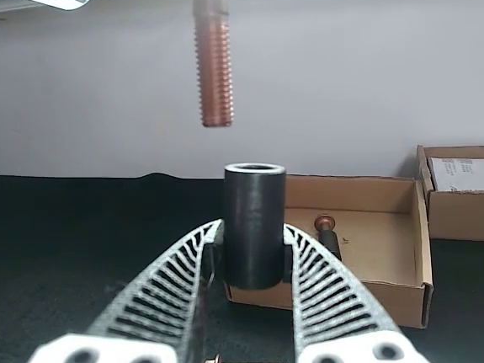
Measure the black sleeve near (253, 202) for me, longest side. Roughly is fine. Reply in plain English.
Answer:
Based on the photo, the length of the black sleeve near (253, 202) is estimated at 4 cm.
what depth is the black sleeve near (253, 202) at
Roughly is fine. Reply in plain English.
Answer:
Along the camera's viewing axis, the black sleeve near (253, 202) is 11 cm out.
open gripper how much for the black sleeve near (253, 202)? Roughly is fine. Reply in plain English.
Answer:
The physical width of the black sleeve near (253, 202) comes out to 2 cm.
